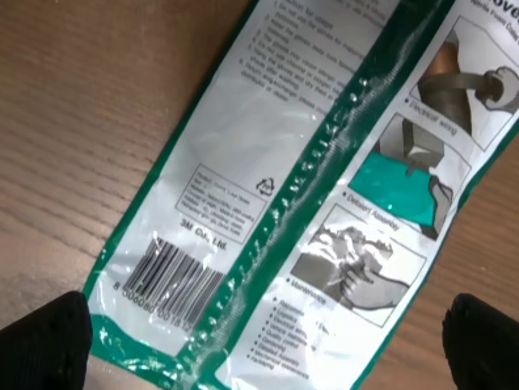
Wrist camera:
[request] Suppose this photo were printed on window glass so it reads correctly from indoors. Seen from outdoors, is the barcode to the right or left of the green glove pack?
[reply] right
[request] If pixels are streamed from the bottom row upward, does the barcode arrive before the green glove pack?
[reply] yes
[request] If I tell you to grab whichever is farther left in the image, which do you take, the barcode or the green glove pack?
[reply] the barcode
